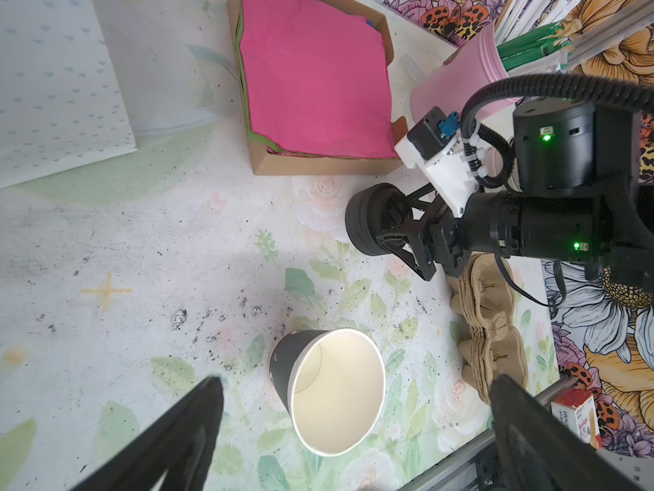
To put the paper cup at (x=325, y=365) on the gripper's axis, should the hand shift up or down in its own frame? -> In the gripper frame, the vertical direction toward the paper cup at (x=325, y=365) is down.
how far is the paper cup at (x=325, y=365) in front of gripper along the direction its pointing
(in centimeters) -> Only counting the approach direction, the paper cup at (x=325, y=365) is forward of the fingertip plane by 16.0 cm.
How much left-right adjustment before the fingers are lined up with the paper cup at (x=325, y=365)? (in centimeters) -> Laterally, the paper cup at (x=325, y=365) lies away from the gripper tips by 3.9 cm to the left.
